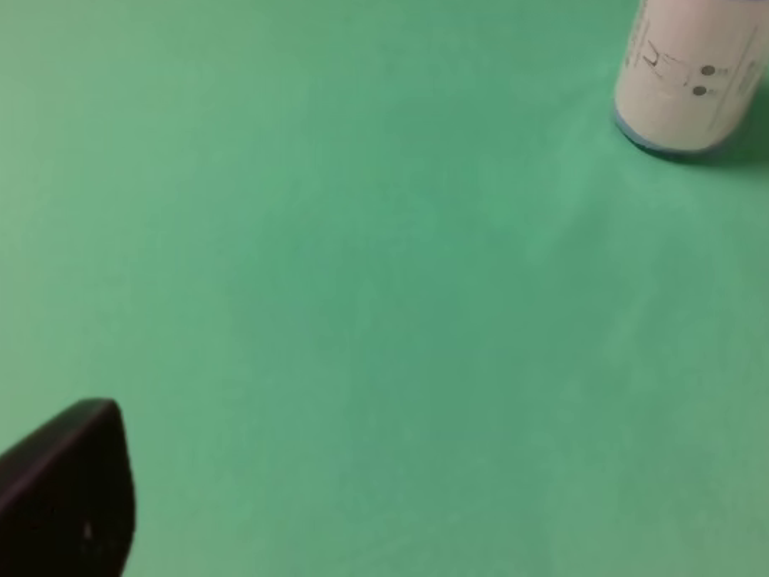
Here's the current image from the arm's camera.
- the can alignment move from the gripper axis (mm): right by 109 / up by 13
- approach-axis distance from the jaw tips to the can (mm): 259
